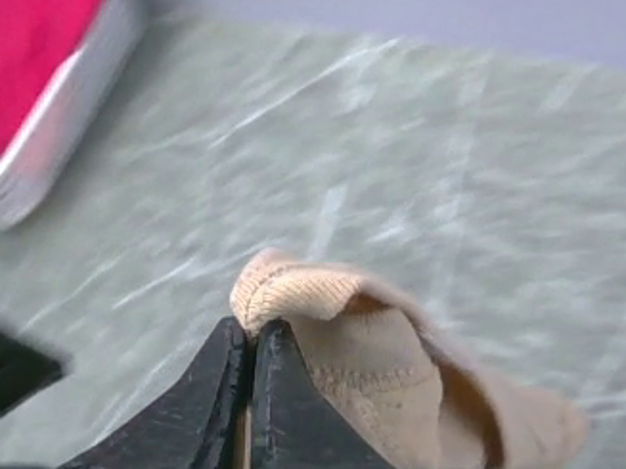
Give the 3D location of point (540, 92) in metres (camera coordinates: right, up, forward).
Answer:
(0.194, 0.121, 0.653)

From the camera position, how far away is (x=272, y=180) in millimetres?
688

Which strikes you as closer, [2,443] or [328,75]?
[2,443]

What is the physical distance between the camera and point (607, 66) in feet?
2.13

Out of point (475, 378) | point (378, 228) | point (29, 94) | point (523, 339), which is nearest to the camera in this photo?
point (475, 378)

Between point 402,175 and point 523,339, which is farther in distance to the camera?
point 402,175

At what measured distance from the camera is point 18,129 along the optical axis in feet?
2.35

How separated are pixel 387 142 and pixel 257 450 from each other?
23.73 inches

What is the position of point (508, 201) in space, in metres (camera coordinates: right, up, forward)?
(0.156, 0.026, 0.611)

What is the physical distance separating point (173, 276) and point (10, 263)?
0.19 metres

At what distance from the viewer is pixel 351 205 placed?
65.1 cm

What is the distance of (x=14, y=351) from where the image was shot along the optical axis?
1.377ft

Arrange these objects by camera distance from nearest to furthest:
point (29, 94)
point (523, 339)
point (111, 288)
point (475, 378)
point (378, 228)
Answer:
point (475, 378), point (523, 339), point (378, 228), point (111, 288), point (29, 94)

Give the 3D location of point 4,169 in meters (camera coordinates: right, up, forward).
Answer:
(-0.281, 0.059, 0.673)

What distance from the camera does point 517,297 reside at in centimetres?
57.0

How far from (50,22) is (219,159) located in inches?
8.87

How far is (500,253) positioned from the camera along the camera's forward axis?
591 millimetres

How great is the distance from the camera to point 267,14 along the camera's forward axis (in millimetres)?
792

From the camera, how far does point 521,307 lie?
1.854 ft

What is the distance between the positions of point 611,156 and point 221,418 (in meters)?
0.57

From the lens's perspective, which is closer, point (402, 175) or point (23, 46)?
point (402, 175)

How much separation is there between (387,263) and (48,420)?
317 millimetres

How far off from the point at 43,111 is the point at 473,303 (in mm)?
426
